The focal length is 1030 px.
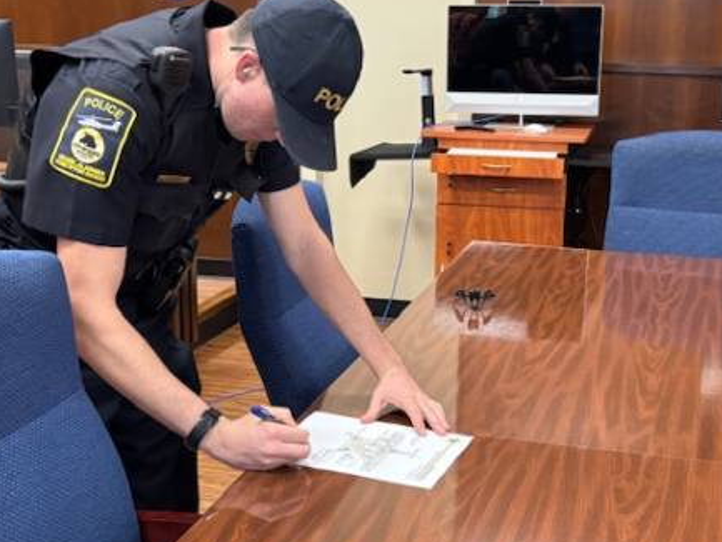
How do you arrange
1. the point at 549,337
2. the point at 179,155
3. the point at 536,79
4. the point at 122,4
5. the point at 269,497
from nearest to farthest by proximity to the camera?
1. the point at 269,497
2. the point at 179,155
3. the point at 549,337
4. the point at 536,79
5. the point at 122,4

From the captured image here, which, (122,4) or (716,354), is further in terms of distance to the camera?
(122,4)

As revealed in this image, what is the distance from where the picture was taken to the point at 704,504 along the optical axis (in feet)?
3.94

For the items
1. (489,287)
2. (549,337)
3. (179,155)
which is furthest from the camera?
(489,287)

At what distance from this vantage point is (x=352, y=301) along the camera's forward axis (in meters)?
1.75

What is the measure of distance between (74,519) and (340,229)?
3.46 metres

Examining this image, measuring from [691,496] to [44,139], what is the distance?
3.12 feet

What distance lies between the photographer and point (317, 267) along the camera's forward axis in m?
1.77

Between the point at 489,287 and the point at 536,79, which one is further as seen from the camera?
the point at 536,79

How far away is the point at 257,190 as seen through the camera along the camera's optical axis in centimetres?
176

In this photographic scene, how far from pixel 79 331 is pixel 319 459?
13.9 inches

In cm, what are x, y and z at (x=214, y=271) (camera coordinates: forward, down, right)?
(485, 0, -68)

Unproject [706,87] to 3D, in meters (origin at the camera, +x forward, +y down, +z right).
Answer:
(4.01, -0.73, 1.37)

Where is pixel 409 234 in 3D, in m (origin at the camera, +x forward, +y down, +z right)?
(4.49, -0.16, 0.21)

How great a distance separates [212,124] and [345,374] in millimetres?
444

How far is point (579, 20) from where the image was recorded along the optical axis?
3.76 m

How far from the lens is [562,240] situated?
3804 millimetres

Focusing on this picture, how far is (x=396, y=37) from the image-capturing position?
434 centimetres

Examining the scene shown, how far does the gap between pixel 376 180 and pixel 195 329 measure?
107 cm

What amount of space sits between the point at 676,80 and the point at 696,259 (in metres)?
1.82

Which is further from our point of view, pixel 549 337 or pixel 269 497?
pixel 549 337

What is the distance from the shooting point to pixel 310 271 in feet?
5.81

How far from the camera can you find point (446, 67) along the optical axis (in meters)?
4.23
